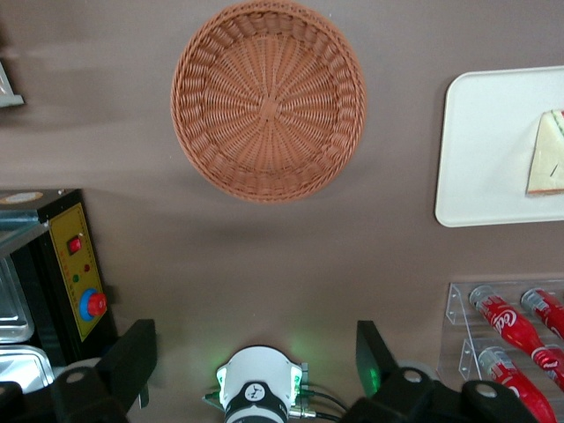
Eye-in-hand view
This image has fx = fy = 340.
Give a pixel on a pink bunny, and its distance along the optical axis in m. Not visible.
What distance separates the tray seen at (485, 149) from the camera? About 0.588 m.
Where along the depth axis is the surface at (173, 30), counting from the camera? About 0.521 m.
